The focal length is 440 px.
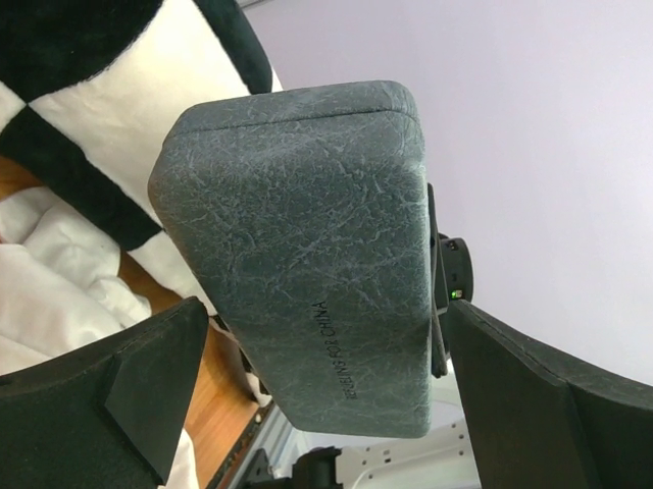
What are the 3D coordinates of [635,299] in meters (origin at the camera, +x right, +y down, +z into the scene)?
(0.545, 0.097, 0.768)

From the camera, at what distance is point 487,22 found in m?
0.757

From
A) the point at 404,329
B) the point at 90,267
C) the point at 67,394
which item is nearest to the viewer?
the point at 67,394

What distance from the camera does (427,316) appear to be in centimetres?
13.0

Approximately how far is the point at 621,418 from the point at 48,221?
0.410 meters

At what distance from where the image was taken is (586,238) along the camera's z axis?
769 mm

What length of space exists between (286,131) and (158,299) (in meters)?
0.470

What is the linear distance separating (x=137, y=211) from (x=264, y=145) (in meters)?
0.325

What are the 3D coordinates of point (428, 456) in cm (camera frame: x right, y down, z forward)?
(11.4, 23.9, 48.9)

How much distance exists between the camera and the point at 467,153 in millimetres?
785

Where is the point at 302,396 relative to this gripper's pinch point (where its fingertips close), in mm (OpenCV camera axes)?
(-9, 42, 28)

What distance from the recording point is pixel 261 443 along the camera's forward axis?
26.89 inches

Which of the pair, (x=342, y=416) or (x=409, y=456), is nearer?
(x=342, y=416)

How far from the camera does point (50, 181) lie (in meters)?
0.330

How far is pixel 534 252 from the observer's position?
0.786m

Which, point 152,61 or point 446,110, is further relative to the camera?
point 446,110

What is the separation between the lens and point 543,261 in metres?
0.785

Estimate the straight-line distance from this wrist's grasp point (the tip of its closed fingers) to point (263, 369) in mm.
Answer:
37

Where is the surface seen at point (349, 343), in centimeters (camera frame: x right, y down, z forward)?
(0.7, 3.2, 14.2)

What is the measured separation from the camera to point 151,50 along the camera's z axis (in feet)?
1.029

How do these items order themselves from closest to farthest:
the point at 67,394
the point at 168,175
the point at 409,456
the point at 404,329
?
the point at 67,394, the point at 168,175, the point at 404,329, the point at 409,456

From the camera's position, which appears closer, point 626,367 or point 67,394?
point 67,394

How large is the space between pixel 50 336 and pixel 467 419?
28.2 centimetres

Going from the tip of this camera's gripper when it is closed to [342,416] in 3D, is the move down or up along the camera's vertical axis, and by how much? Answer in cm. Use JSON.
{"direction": "down", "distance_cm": 5.4}

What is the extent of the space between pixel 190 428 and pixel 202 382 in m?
0.067

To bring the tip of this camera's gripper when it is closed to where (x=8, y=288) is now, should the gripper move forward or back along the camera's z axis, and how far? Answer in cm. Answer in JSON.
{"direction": "forward", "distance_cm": 14.1}

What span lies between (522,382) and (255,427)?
2.215ft
